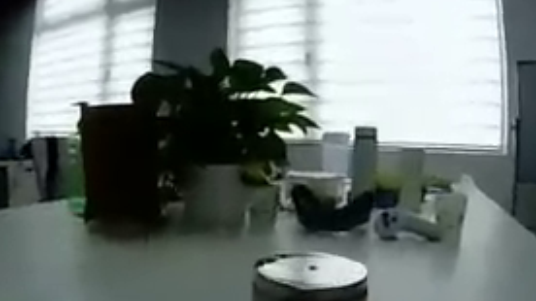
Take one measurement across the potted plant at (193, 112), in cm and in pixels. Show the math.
Real size ~ 34.4 cm
Edge pixels: (146, 75), (275, 176)
Apparent size = sqrt((275 - 146)**2 + (176 - 75)**2) = 164 px
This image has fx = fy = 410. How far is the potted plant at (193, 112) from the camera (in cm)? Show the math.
Distance from the camera = focal length * real size / apparent size = 410 * 34.4 / 164 = 86.0 cm
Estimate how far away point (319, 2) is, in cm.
242.1
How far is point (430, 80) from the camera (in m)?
2.149
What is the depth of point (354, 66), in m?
2.347
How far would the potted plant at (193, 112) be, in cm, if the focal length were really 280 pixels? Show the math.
Distance from the camera = focal length * real size / apparent size = 280 * 34.4 / 164 = 58.7 cm
